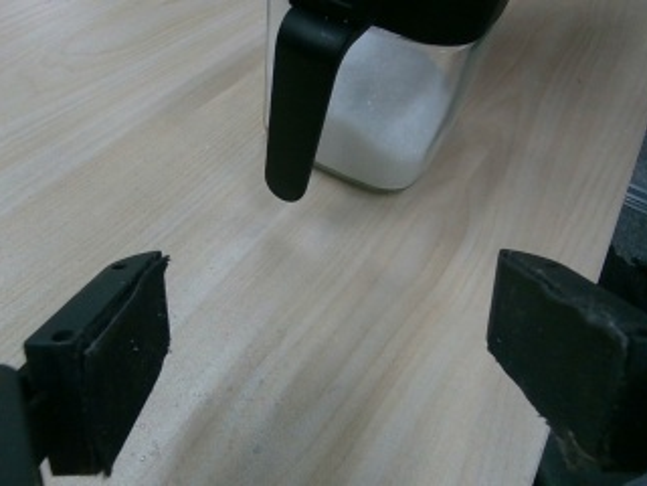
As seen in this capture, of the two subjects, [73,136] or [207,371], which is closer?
[207,371]

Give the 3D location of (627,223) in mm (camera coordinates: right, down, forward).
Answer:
(645, -41, 971)

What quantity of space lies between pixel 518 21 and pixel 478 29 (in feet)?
0.664

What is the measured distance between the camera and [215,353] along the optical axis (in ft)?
0.445

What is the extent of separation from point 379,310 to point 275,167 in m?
0.060

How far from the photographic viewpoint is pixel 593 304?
2.91 inches

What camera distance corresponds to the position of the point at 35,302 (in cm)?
13.7

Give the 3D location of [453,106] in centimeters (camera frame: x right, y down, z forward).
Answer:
(4.6, -4.8, 15.9)

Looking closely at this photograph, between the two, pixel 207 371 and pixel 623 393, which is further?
pixel 207 371

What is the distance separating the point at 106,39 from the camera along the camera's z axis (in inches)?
8.89

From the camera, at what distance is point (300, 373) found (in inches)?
5.34

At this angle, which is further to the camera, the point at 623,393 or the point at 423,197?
the point at 423,197

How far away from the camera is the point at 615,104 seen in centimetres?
24.8

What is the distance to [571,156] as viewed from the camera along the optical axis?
21.6cm

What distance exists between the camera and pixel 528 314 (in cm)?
8.6

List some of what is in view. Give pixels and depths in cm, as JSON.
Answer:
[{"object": "lid", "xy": [300, 100], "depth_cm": 12.2}, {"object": "jar", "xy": [393, 112], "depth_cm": 15.1}]

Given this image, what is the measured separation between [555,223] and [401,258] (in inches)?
2.81

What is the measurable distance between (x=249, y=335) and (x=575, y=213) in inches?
5.80
